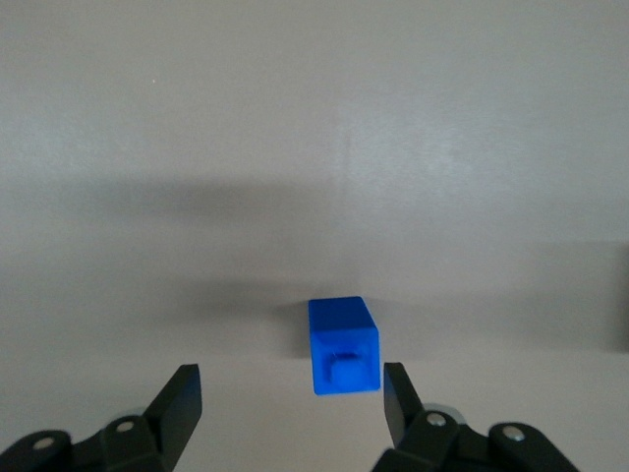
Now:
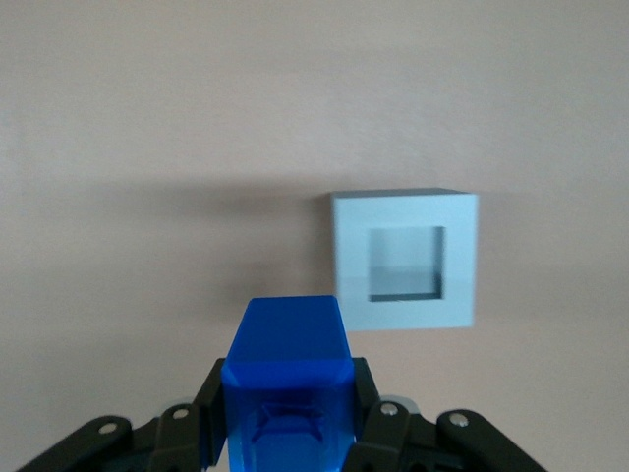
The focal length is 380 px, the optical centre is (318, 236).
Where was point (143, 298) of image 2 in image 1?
[444, 342]
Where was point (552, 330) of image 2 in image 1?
out of view
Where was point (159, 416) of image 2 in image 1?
on the gripper
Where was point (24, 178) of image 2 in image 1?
[344, 213]
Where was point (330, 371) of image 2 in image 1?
moved
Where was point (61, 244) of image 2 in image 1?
[369, 282]
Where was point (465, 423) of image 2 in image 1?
on the gripper
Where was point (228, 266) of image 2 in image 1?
[535, 314]
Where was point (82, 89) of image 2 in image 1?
[420, 128]
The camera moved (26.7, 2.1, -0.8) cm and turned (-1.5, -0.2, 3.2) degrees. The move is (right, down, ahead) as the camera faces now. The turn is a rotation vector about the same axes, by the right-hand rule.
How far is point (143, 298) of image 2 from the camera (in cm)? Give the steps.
Same point in image 1: (444, 342)
Lens distortion: small
Corrected for the turn = (444, 342) rotated by (1.5, 0.2, -3.2) degrees = (450, 324)
Shift in x = 450 - 143 = 307 px
Pixels from centre = 450 - 318 = 132 px
Depth = (focal length * move right - pixels from centre * move ahead) / shift = (380 * 26.7 - 132 * (-0.8)) / 307 = (10146 - (-105.6)) / 307 = 10251.6 / 307 = 33.4 cm
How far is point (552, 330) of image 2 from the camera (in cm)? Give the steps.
Same point in image 1: out of view, so can't triangulate
Depth by eye: about 33.5 cm
